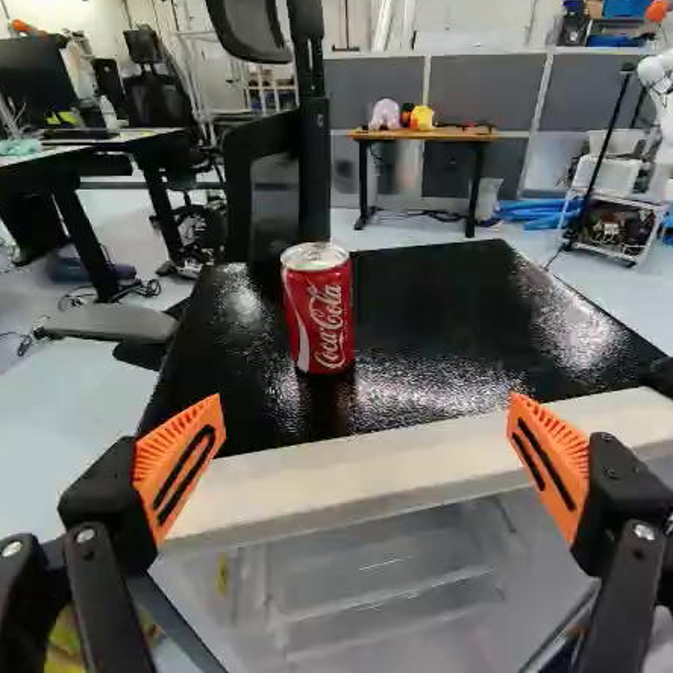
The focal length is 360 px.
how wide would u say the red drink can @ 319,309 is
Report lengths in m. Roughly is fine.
0.06 m
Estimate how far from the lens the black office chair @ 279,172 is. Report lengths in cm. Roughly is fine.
67 cm
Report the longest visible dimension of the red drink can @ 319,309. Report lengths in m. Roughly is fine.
0.11 m
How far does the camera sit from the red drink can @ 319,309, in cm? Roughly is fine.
29 cm
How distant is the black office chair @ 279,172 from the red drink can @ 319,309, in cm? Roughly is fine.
49 cm
